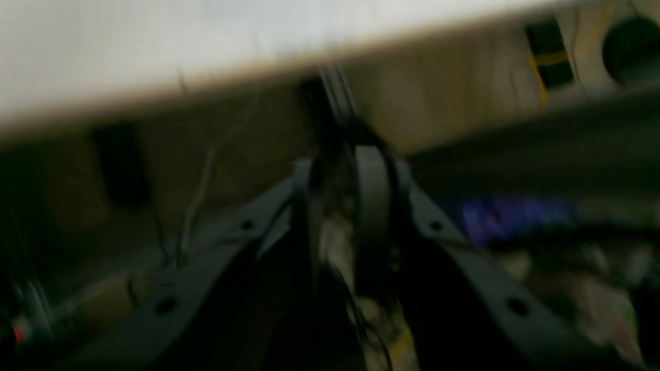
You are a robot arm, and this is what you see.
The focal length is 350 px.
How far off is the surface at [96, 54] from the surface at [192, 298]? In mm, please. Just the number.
127
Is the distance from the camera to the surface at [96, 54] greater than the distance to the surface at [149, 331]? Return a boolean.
true
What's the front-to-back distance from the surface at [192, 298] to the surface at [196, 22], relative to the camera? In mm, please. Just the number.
83
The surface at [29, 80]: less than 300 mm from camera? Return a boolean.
true
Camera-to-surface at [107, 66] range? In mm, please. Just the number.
143
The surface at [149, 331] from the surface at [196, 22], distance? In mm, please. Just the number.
129
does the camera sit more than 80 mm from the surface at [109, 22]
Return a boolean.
true
